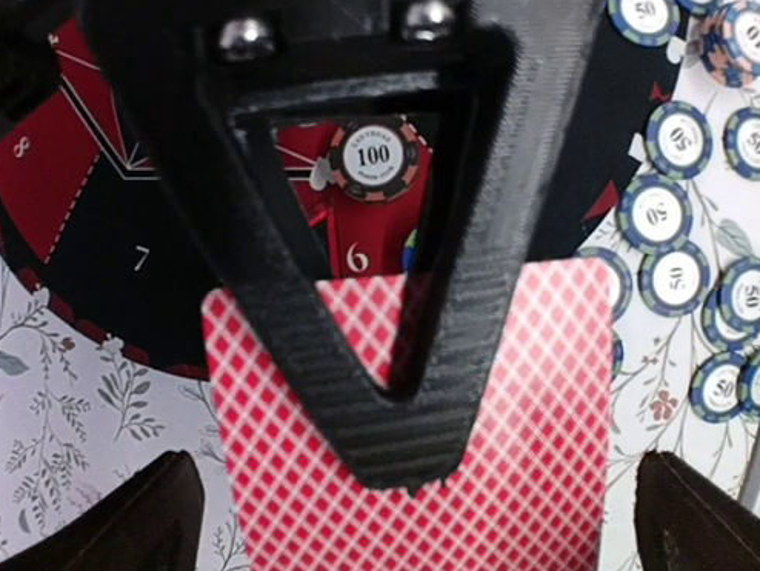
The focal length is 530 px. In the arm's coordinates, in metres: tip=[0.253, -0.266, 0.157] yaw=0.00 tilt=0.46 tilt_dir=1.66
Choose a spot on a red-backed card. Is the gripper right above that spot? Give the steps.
Red-backed card: at (510, 528)
Going straight down, the gripper lands at: (417, 487)
Offset right in the picture: about 0.017 m
Offset up in the picture: about -0.001 m
Picture right, in the arm's axes = (cos(yaw), sin(yaw)) = (cos(0.00), sin(0.00)) = (1.000, 0.000)
Picture up, in the arm's axes = (-sin(yaw), cos(yaw)) = (0.000, 1.000)
Move = offset right * picture right + offset up * picture up = 0.017 * (1.000, 0.000) + (-0.001) * (0.000, 1.000) = (0.017, -0.001) m
Target = tip + move = (0.253, -0.266) + (0.017, -0.001) = (0.270, -0.267) m
Distance to move = sqrt(0.017^2 + (-0.001)^2) = 0.017 m
Lined up (within 0.02 m)? 0.017 < 0.02, so yes
